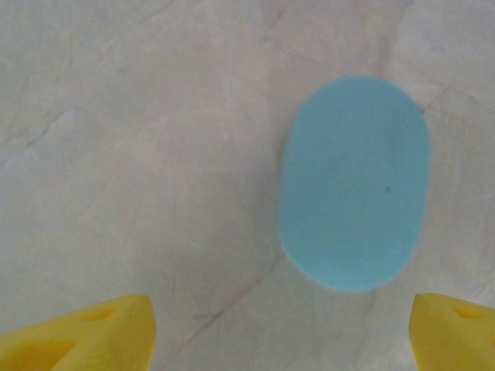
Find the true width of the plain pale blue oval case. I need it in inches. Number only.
1.6
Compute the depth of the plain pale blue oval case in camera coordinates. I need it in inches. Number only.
4.1
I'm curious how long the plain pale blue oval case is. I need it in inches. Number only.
2.3
